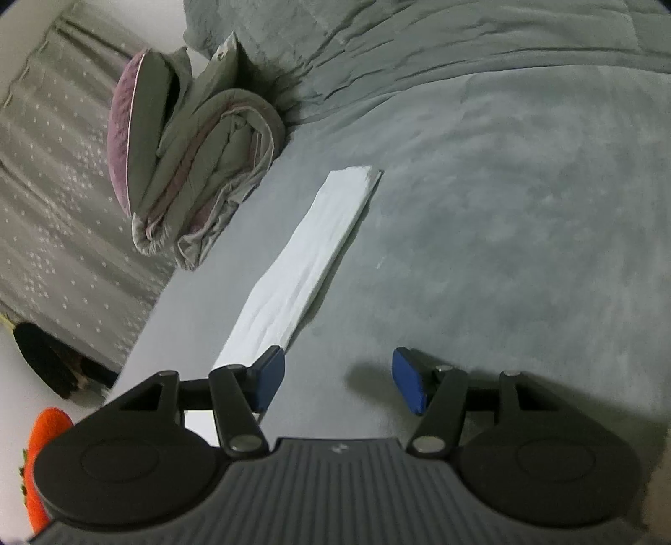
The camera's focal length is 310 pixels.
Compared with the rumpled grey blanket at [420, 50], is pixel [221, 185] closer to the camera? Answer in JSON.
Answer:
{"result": false}
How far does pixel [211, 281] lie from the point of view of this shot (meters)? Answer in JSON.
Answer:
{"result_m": 0.516}
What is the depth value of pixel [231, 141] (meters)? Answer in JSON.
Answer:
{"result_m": 0.669}
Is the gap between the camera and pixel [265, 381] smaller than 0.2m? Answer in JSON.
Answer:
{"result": true}
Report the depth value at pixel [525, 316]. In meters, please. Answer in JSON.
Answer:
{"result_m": 0.105}
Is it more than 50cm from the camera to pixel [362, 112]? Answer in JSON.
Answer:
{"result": false}
